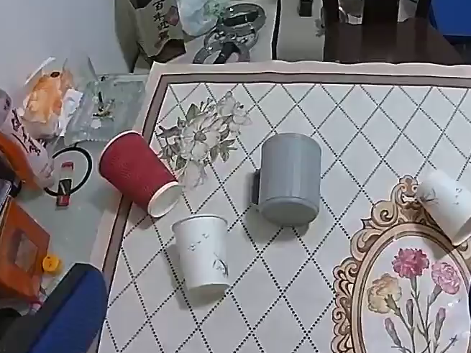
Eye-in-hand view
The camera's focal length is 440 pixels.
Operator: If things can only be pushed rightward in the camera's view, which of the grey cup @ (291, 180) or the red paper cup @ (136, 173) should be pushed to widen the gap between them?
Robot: the grey cup
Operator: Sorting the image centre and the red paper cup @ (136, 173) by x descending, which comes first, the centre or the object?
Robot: the centre
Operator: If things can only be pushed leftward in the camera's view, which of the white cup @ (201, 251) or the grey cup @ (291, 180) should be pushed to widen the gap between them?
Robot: the white cup
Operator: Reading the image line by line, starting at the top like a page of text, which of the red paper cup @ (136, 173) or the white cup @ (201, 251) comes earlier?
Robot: the red paper cup
